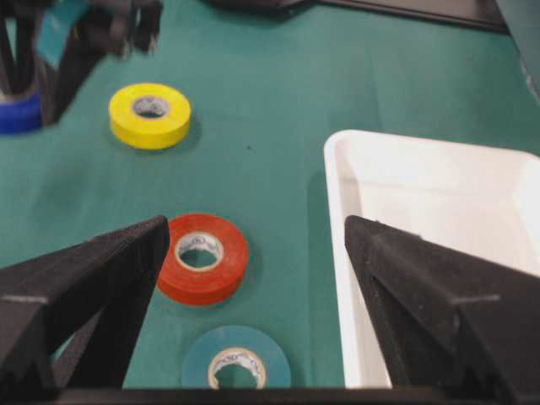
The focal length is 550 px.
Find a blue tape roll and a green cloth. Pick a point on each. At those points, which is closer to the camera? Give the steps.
Blue tape roll: at (245, 346), depth ≈ 35.7 cm
Green cloth: at (271, 84), depth ≈ 56.2 cm
Compare the depths: 35.7 < 56.2
Closer: blue tape roll
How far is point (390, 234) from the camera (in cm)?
12.7
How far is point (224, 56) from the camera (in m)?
0.578
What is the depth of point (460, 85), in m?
0.621
